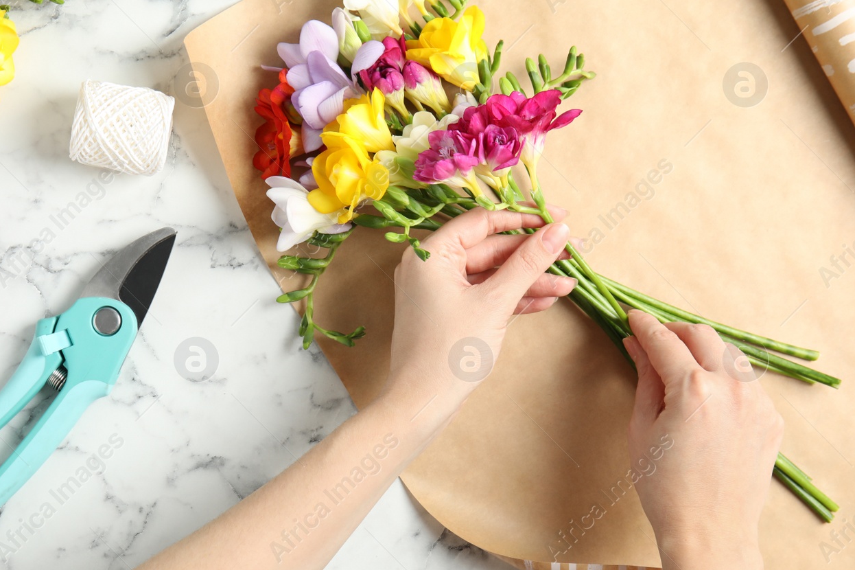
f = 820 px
true width of the ball of white twine: 2 inches
spatial distance the ball of white twine near 121,128 to the pruning shears near 63,369: 6 inches
camera range to the pruning shears: 19 inches
